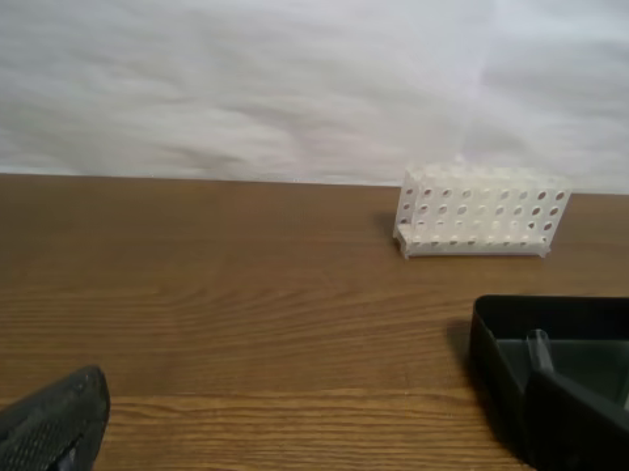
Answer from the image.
the depth at the spot at (32, 318) (cm)? -> ~35.3 centimetres
In this picture, how far from the camera is the spot at (383, 198) (cm)? -> ~61.4 centimetres
camera to the spot at (292, 420) distance pls
[cm] -> ~28.7 centimetres
